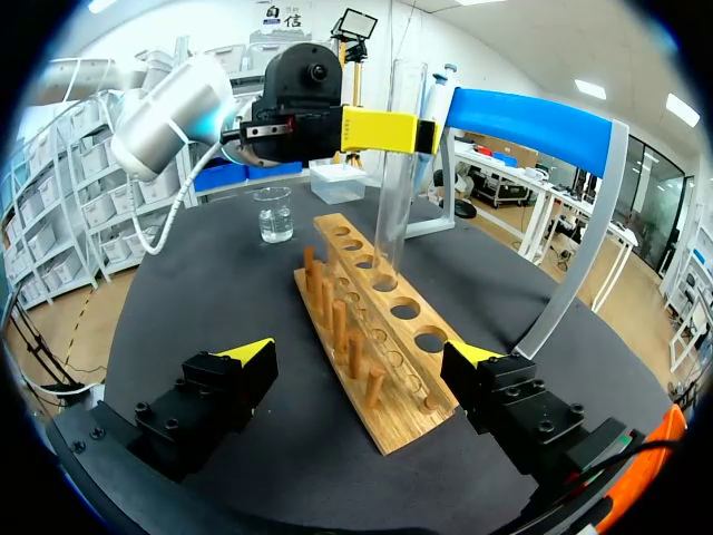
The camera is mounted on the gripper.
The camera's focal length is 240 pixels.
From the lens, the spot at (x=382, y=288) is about 175 mm away.
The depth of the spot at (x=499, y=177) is 2505 mm.
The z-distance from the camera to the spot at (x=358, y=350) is 158 mm.
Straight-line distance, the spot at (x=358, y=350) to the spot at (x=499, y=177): 3149 mm.
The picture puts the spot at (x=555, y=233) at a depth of 2380 mm.
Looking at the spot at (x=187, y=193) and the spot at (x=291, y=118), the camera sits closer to the spot at (x=291, y=118).
